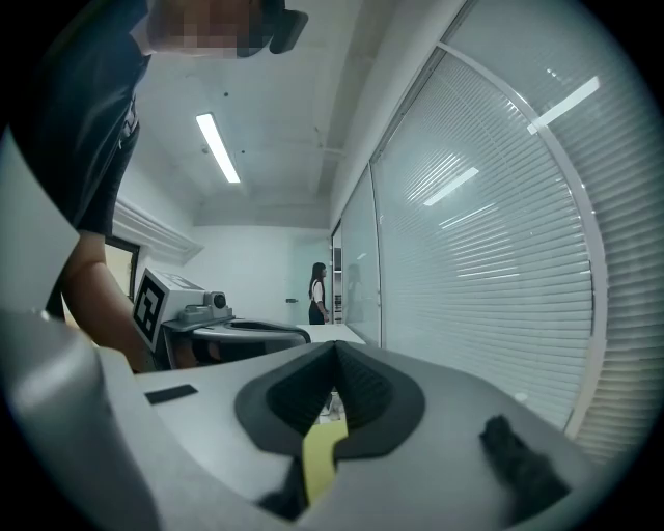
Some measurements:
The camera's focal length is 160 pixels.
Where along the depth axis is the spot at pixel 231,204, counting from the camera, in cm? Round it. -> 314 centimetres
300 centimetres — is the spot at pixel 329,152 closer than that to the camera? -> yes
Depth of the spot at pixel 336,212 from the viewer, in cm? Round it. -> 277 centimetres
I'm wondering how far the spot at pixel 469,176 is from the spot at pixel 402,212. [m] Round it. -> 0.49 metres
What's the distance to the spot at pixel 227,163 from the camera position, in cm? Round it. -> 173 centimetres
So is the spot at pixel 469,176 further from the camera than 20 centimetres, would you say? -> yes
